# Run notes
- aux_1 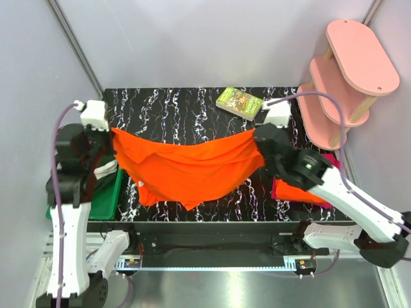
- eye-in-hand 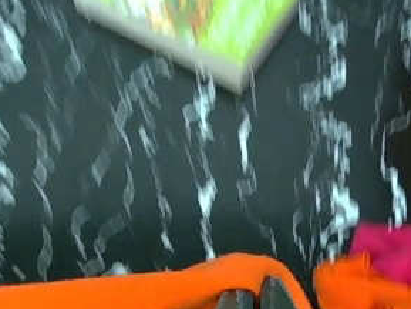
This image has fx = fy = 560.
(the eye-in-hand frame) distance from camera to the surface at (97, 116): 54.3 cm
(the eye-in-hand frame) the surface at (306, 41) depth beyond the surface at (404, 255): 18.7 cm
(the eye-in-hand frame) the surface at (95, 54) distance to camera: 57.6 cm
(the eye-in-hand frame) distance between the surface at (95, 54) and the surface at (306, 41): 21.3 cm
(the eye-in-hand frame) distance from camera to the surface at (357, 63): 57.7 cm
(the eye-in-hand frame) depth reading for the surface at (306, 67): 57.3 cm
